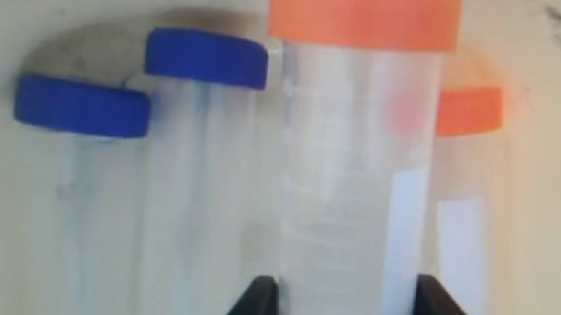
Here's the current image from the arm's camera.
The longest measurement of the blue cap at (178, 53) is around 3 centimeters.
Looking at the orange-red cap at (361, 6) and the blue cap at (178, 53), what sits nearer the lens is the orange-red cap.
